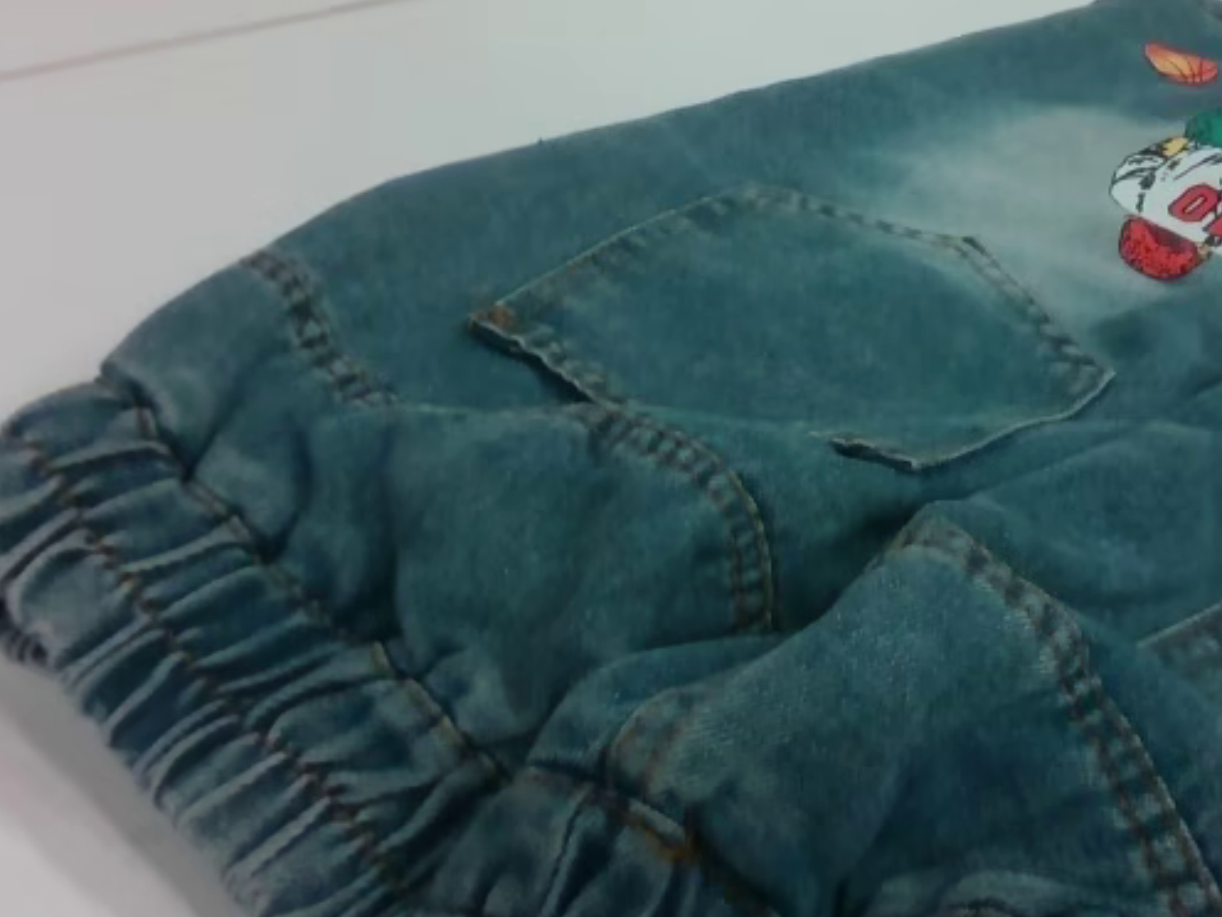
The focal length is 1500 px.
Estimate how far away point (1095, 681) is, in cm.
27.1
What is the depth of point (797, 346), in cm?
36.4
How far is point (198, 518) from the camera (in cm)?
28.4
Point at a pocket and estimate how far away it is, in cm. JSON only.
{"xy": [799, 321], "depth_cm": 37.1}
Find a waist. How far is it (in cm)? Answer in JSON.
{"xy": [235, 718], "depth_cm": 25.9}
